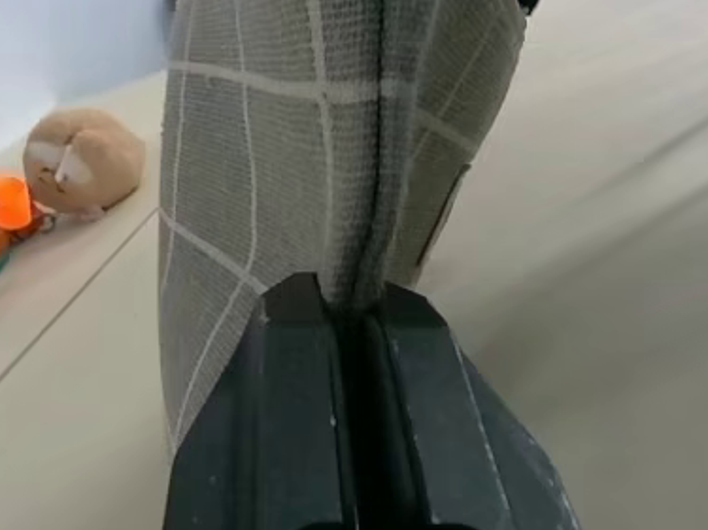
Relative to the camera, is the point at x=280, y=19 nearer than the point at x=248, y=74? yes
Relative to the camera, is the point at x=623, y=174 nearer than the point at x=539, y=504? no
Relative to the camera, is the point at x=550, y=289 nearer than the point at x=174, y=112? no
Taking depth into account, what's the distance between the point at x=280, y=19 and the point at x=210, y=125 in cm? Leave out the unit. 5
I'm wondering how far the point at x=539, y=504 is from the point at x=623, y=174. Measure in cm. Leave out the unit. 23
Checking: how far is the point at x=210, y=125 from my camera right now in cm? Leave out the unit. 14
